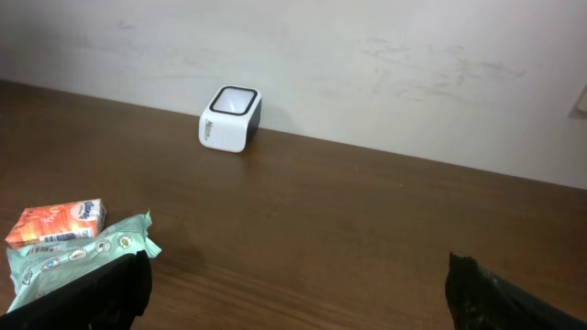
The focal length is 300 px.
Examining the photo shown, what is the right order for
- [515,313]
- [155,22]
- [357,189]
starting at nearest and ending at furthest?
[515,313], [357,189], [155,22]

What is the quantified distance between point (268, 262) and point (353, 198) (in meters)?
0.184

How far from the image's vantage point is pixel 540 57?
1.595ft

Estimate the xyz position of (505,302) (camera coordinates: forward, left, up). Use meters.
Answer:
(0.068, -0.050, -0.032)

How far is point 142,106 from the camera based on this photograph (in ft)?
2.314

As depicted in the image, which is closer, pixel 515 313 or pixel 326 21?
pixel 515 313

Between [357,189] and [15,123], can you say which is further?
[15,123]

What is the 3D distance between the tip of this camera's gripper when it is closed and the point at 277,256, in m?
0.250

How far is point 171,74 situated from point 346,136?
0.411 meters

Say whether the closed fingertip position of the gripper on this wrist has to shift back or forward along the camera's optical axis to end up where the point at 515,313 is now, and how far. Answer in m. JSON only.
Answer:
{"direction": "back", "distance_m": 0.029}

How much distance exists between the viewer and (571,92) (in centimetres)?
49.7

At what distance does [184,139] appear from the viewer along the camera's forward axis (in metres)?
0.573

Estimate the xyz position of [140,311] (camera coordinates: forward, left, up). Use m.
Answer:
(0.094, 0.048, -0.047)

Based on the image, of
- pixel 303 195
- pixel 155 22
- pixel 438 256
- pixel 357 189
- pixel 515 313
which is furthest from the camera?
pixel 155 22

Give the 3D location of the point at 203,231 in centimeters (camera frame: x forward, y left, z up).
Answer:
(35.8, 10.5, -8.1)

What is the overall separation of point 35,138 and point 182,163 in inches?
10.82

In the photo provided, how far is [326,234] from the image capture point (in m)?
0.374

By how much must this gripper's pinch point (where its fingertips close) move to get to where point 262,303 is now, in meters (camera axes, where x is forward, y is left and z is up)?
(0.184, 0.026, -0.097)

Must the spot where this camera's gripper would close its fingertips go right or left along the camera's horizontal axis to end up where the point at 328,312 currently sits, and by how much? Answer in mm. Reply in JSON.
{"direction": "right", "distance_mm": 36}

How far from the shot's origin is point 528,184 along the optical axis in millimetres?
553

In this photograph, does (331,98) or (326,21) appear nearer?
(326,21)

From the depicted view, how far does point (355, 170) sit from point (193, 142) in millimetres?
307

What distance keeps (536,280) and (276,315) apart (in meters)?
0.303

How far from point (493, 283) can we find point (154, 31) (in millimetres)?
721

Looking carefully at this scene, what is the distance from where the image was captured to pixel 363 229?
39.1cm

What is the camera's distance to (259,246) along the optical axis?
345 mm

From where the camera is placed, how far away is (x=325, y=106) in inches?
24.06
